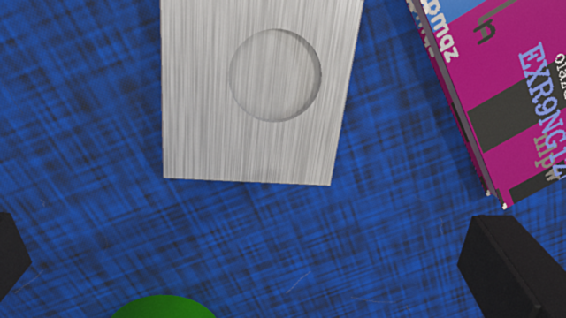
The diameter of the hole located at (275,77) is 34 mm.
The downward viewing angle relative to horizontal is 65°.
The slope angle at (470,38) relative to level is 0°.
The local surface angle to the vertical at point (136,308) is 0°.
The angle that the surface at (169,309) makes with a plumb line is 0°.
